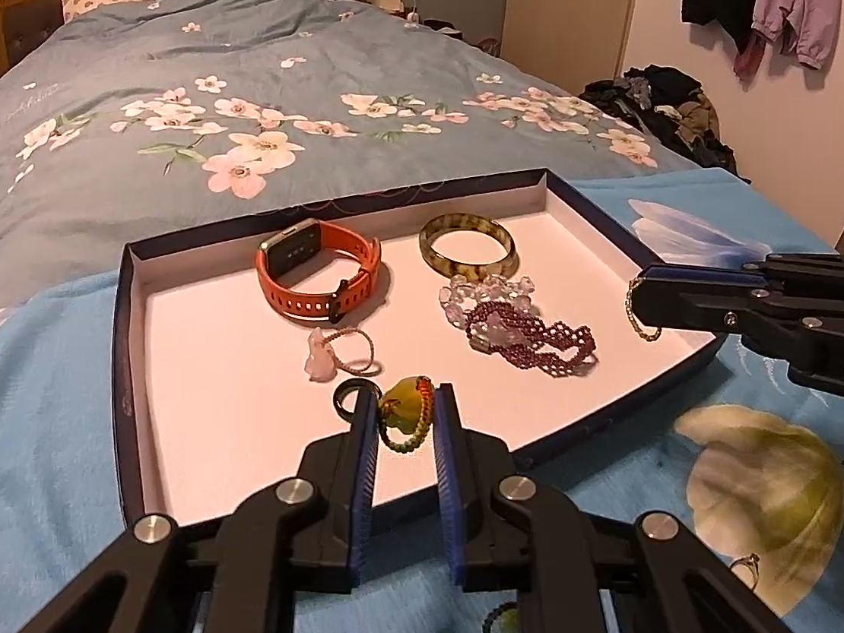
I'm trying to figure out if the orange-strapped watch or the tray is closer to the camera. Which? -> The tray.
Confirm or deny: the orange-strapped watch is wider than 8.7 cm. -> No.
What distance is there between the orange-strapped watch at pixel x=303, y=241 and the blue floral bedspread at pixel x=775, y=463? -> 29.9 cm.
